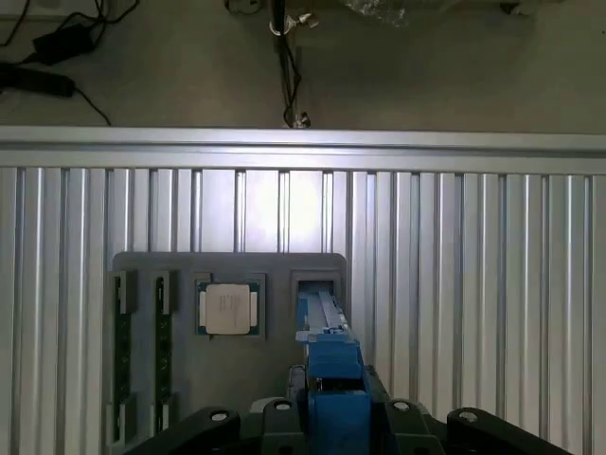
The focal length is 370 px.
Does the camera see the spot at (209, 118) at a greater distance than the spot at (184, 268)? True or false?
True.
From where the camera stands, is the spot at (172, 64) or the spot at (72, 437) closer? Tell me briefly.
Should be the spot at (72, 437).
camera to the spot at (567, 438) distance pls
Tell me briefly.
Estimated at 0.337 m.
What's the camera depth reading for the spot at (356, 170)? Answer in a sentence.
The spot at (356, 170) sits about 0.341 m away.
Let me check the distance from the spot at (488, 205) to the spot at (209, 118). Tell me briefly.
About 1.017 m.
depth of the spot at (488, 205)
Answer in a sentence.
The depth is 0.342 m.
